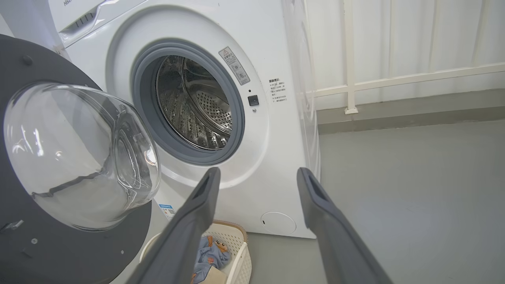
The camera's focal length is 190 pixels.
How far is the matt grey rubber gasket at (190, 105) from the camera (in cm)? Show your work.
Actual size ≈ 32.8 cm
Opposite edges: (155, 42), (222, 161)
Apparent size = √((222 − 155)² + (161 − 42)²) = 137 px
Distance from the camera = focal length × actual size / apparent size = 190 × 32.8 / 137 = 45.5 cm
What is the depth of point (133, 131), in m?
0.42
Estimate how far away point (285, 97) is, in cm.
38.5
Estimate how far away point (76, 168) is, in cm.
30.2
